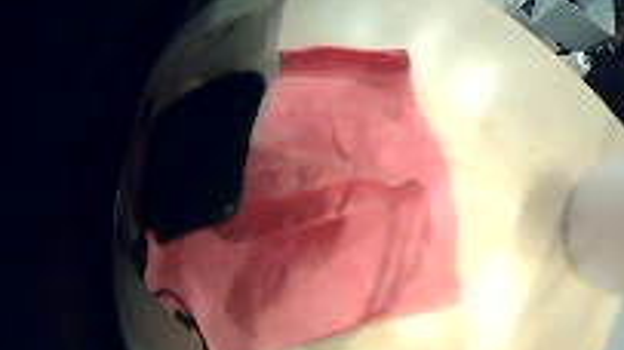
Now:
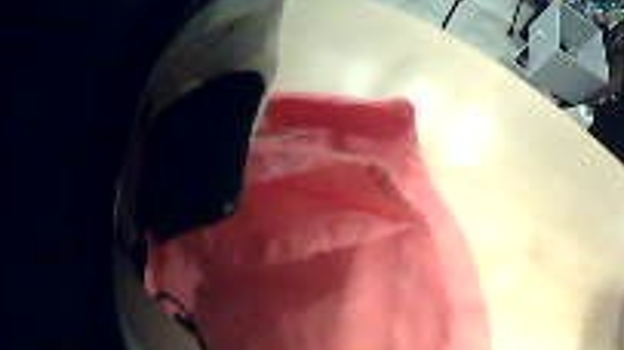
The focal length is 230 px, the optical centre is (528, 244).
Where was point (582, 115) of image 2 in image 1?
[579, 62]
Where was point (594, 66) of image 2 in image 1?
[600, 19]
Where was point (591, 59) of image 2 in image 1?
[599, 13]
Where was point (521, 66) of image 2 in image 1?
[526, 13]
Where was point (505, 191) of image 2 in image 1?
[467, 77]
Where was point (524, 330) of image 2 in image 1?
[470, 182]
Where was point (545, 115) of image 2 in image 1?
[511, 31]
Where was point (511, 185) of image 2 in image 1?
[472, 73]
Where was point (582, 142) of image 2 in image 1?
[543, 55]
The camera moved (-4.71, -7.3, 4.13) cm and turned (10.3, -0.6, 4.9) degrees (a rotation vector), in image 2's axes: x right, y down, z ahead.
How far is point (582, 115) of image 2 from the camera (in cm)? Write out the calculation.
In image 1: (579, 62)
Lens distortion: too large to triangulate
Estimated depth ≈ 70.9 cm
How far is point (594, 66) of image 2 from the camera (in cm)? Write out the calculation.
In image 1: (600, 19)
Lens distortion: too large to triangulate
Estimated depth ≈ 83.1 cm
